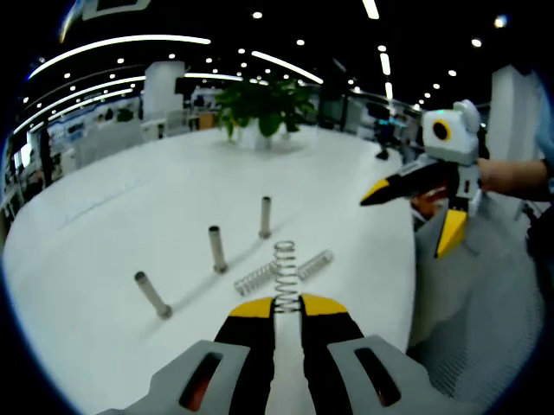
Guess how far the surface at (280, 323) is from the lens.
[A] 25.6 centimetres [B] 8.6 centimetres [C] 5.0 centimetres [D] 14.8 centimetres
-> [D]
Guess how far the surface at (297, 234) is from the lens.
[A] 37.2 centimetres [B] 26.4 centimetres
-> [B]
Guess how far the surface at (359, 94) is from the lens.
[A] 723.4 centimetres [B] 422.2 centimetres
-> [B]
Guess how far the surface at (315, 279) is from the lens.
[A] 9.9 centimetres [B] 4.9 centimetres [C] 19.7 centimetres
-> [C]
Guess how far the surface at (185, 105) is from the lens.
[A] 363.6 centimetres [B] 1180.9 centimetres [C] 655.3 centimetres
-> [A]
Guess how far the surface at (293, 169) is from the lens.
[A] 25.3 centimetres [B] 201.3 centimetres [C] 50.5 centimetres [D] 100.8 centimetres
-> [C]
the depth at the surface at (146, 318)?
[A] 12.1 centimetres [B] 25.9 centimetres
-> [A]
